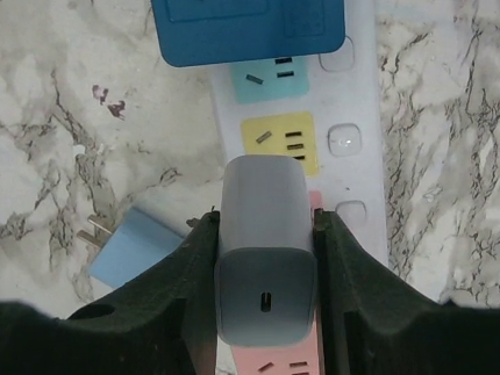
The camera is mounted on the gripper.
Reading this photo left to right like a line of text, which comes first, the plug at pixel [134, 246] or the white power strip at pixel [343, 95]?
Answer: the plug
Suppose the image is rotated 180 degrees. Which of the white power strip at pixel [343, 95] or the plug at pixel [134, 246] would end up nearer the top edge?
Answer: the plug
Which direction, right or left from the camera's perspective, does the white power strip at pixel [343, 95] travel if someone pushes it directly toward the plug at pixel [134, 246]?
Answer: left
